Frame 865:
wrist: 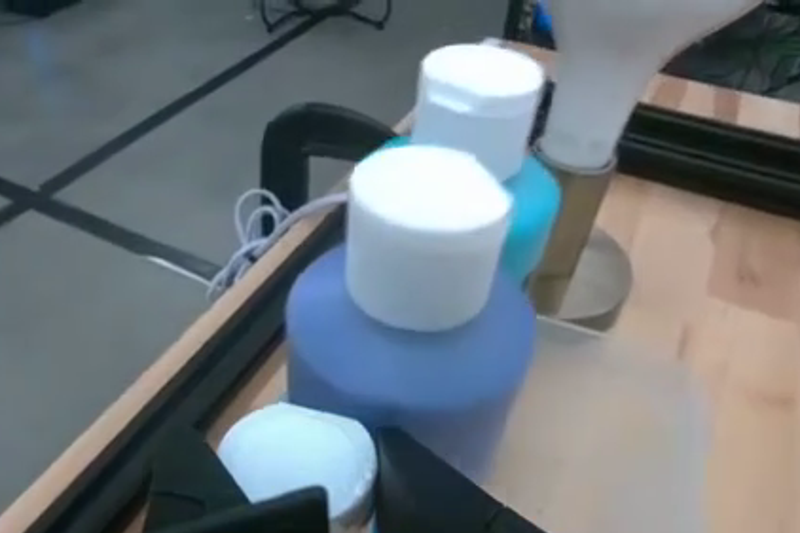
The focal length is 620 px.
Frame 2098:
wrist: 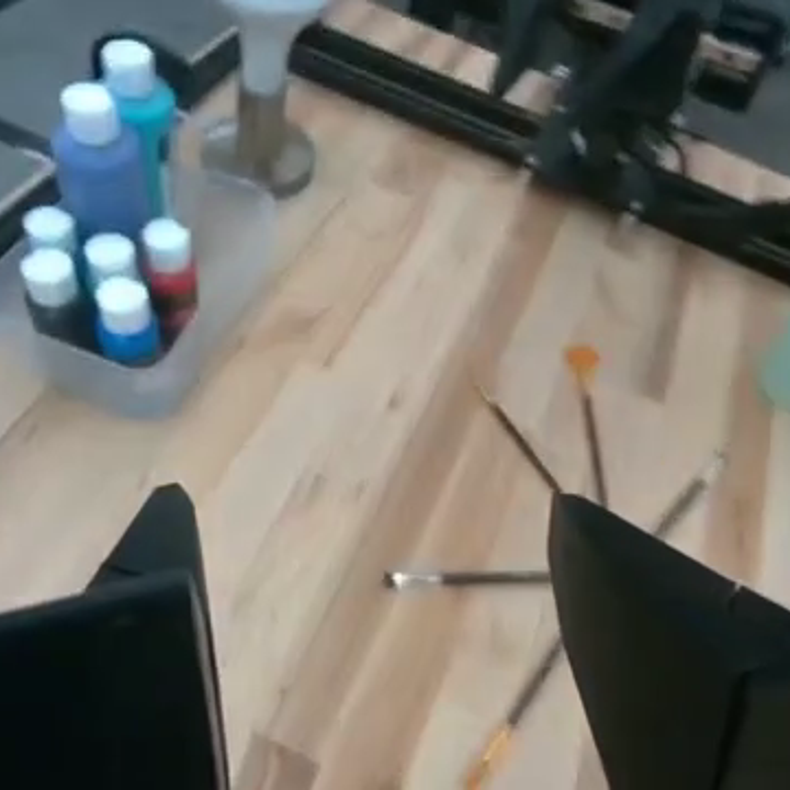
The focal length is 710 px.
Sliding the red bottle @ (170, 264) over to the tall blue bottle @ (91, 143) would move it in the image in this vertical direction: up.
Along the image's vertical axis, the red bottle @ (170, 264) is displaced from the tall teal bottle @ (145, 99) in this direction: down.
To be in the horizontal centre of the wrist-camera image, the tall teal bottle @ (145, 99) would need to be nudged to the right.
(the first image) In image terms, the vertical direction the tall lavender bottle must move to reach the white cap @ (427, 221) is up.
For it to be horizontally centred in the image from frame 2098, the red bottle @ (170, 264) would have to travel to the right.
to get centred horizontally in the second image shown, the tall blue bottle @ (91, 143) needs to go right.
